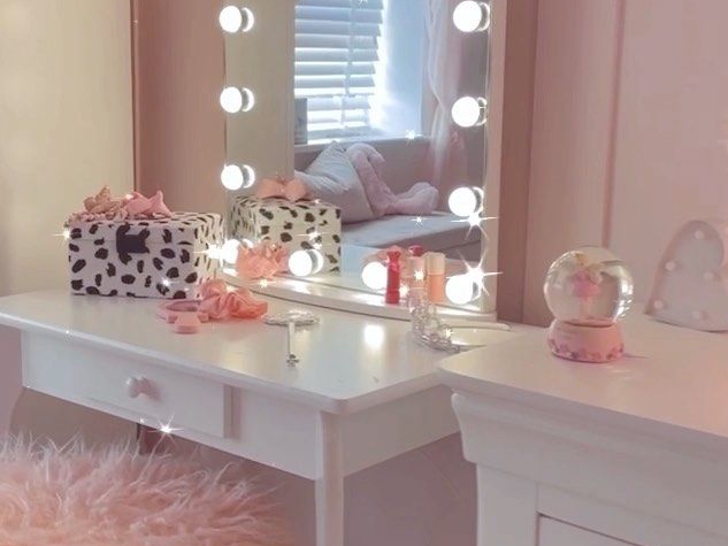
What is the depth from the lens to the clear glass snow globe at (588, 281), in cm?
132.5
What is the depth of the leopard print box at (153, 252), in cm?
185.9
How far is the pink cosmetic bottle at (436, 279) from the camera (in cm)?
178.0
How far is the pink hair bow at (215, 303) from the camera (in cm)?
173.2
